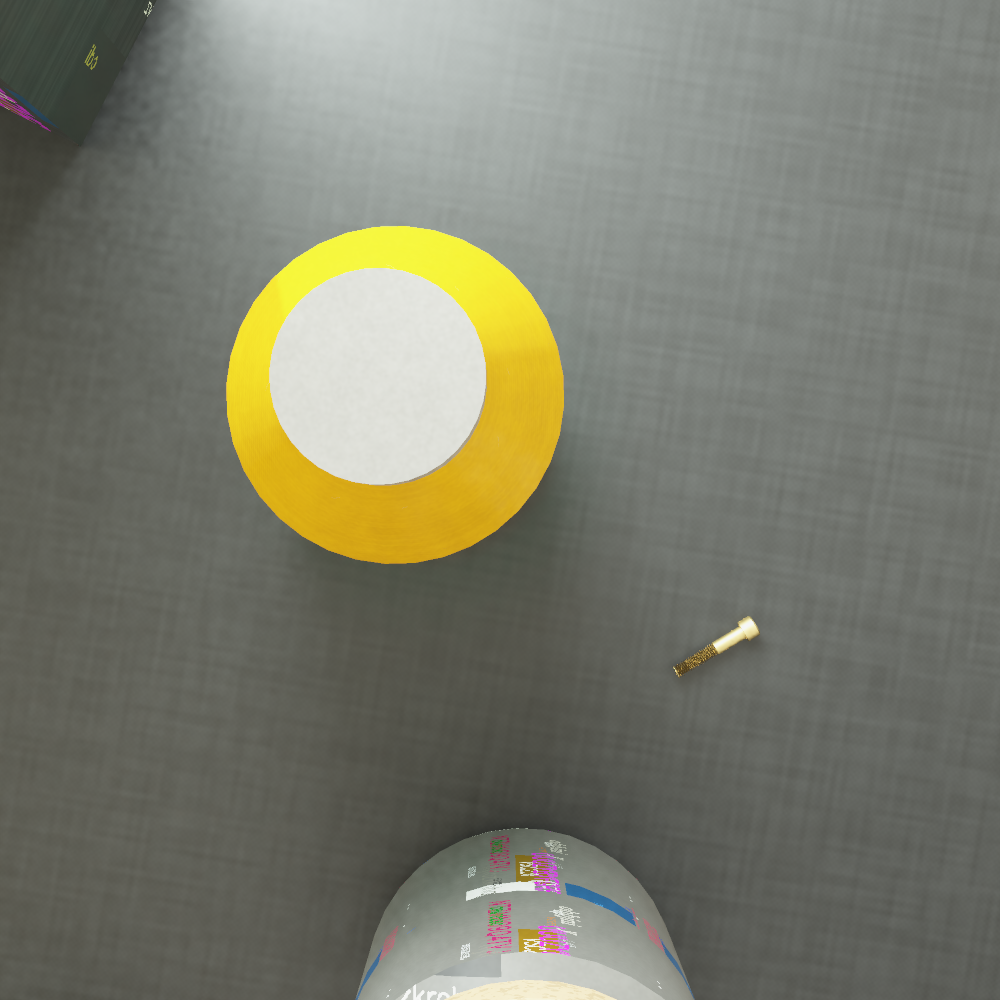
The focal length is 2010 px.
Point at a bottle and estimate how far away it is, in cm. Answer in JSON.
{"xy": [395, 394], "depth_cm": 27.8}
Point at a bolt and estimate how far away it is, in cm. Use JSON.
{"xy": [720, 645], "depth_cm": 42.5}
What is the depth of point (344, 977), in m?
0.43
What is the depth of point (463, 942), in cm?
31.9
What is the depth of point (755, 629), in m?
0.42
